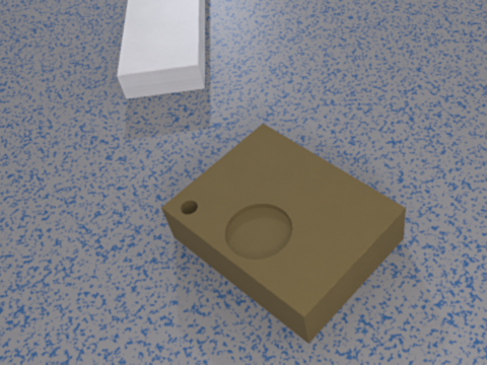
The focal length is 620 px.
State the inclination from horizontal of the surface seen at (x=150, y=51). 0 deg
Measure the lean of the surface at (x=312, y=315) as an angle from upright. 1 deg
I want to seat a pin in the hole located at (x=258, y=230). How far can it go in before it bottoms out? 5 mm
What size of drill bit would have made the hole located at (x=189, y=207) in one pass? 14 mm
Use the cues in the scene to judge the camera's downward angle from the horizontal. 49 deg
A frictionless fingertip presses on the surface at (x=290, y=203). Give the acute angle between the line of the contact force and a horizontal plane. 90 deg
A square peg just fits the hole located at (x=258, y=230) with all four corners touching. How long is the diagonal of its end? 53 mm
